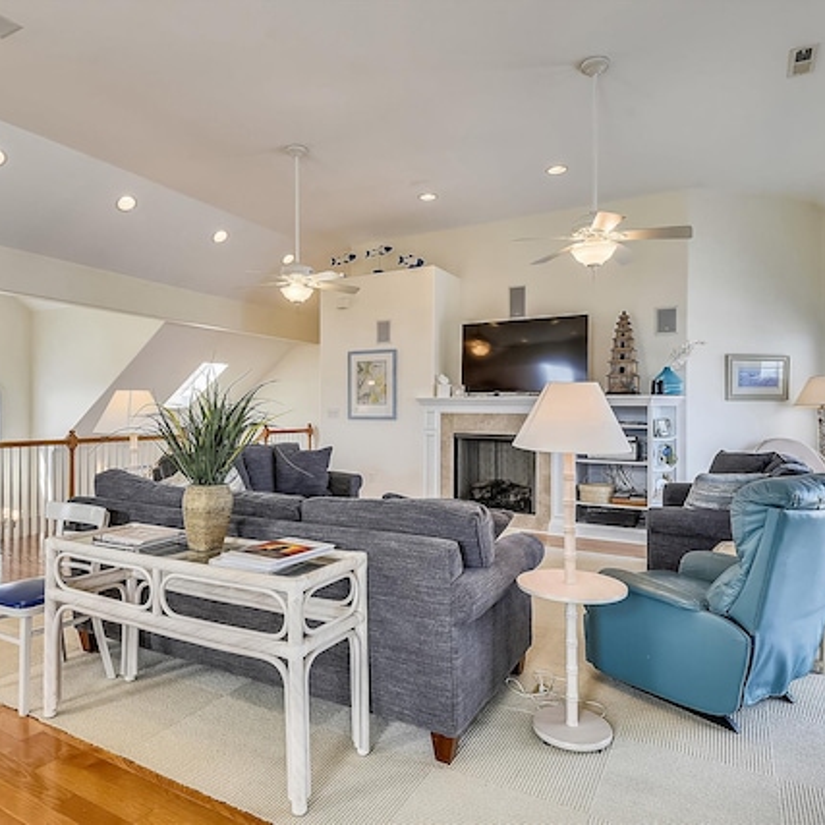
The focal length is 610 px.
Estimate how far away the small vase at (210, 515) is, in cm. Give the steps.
Opposite edges: (207, 484), (207, 554)
Physical span ≈ 27.8 cm
Span in pixels = 554 − 484 = 70 px
Distance from the camera = focal length × physical span / span in pixels = 610 × 27.8 / 70 = 242.3 cm
